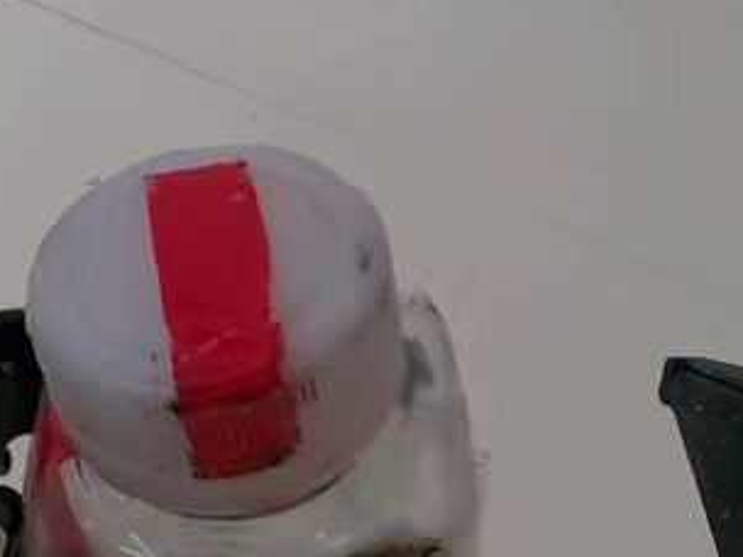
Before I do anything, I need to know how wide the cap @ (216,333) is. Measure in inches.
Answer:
About 1.4 inches.
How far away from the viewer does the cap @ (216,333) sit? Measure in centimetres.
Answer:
About 8.7 centimetres.
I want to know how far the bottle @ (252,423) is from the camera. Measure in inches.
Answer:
About 3.5 inches.
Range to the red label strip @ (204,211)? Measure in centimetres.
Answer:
About 9.6 centimetres.
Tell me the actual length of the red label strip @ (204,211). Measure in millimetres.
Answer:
About 31 millimetres.
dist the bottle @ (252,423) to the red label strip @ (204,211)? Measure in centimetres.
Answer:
About 2.2 centimetres.
